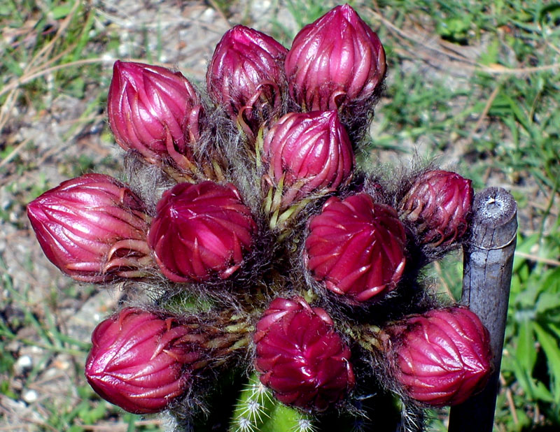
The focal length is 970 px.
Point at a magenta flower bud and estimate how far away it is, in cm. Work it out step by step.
Position in the image: (92, 228)
Edges: (34, 199), (150, 259)
Apparent size = √((150 − 34)² + (259 − 199)²) = 131 px
True size ≈ 5.6 cm
Distance = focal length × true size / apparent size = 970 × 5.6 / 131 = 41.5 cm
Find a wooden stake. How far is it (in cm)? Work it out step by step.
Position in the image: (486, 294)
Edges: (476, 430), (497, 187)
Apparent size = √((497 − 476)² + (430 − 187)²) = 244 px
True size ≈ 11.3 cm
Distance = focal length × true size / apparent size = 970 × 11.3 / 244 = 44.9 cm
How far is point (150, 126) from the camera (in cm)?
44.1
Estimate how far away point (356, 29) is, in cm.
45.0
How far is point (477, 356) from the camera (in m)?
0.397
